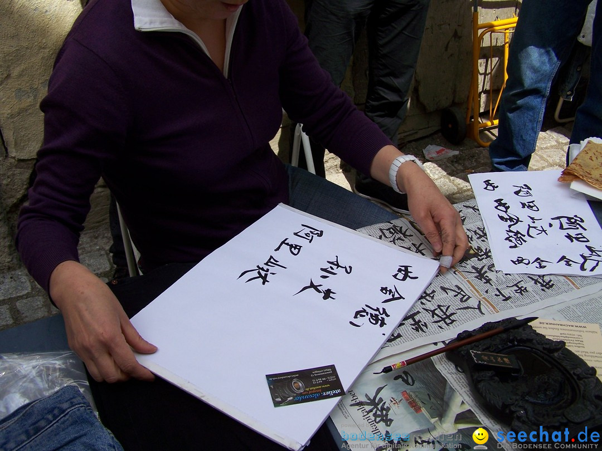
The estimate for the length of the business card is 8.0 centimetres.
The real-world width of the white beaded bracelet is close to 5.7 centimetres.
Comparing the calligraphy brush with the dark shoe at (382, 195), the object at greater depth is the dark shoe.
